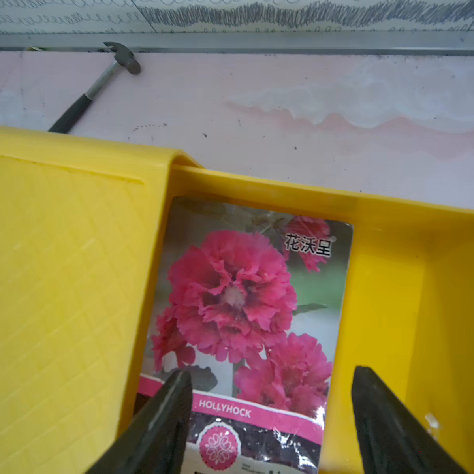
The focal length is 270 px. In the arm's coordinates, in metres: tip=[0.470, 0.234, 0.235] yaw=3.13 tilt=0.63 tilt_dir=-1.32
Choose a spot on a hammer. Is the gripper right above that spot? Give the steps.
Hammer: at (124, 55)
Going straight down, the gripper lands at: (290, 343)
Gap right in the image: about -0.244 m
Gap up in the image: about 0.314 m
Image right, in the arm's axes = (cos(yaw), sin(yaw)) = (cos(3.13), sin(3.13)) = (-1.000, 0.012)
Image up, in the arm's axes = (-sin(yaw), cos(yaw)) = (-0.012, -1.000)
Move = gap right * image right + gap up * image up = -0.244 * (-1.000, 0.012) + 0.314 * (-0.012, -1.000) = (0.240, -0.317) m
New position = tip + move = (0.470, 0.234) + (0.240, -0.317) = (0.710, -0.083) m
Length of the move = sqrt(0.240^2 + (-0.317)^2) = 0.398 m
Lined up (within 0.02 m)? 0.398 >= 0.02, so no
